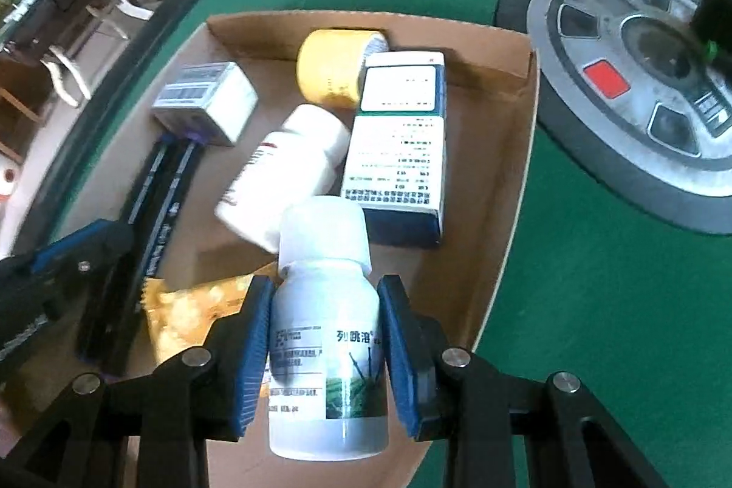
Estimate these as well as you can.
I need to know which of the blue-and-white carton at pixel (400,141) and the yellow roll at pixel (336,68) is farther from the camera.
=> The yellow roll.
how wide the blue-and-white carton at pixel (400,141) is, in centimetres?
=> 3.6 centimetres.
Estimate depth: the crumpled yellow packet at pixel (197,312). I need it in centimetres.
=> 13.7 centimetres.
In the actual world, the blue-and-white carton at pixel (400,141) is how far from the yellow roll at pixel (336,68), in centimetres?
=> 4.7 centimetres.
